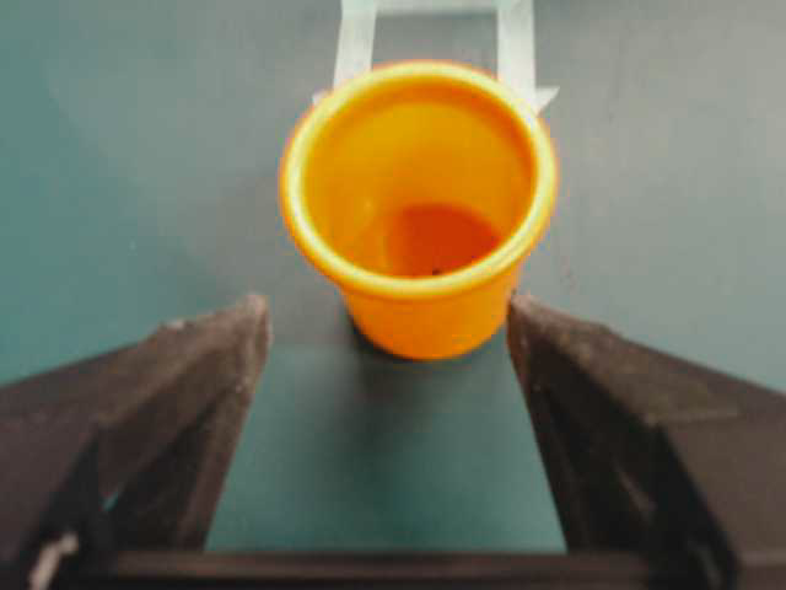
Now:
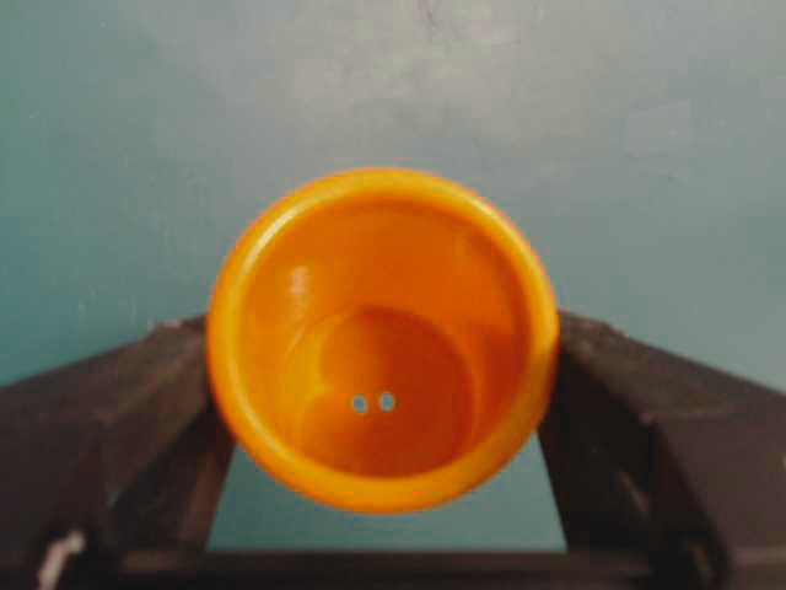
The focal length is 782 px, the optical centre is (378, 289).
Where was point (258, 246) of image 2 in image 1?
moved
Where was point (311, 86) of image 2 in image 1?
hidden
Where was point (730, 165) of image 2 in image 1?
out of view
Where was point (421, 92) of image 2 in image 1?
hidden
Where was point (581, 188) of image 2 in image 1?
out of view
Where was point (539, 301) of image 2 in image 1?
moved
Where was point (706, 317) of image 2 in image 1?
out of view
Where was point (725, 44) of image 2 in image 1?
out of view
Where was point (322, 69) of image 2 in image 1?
hidden
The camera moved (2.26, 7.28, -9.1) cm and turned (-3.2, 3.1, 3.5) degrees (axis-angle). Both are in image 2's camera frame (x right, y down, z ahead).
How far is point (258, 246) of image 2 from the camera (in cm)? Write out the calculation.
Match in image 1: it moved, so can't triangulate
Depth: about 12.9 cm
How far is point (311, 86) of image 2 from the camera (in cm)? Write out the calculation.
Match in image 1: hidden, so can't triangulate
Depth: about 29.5 cm
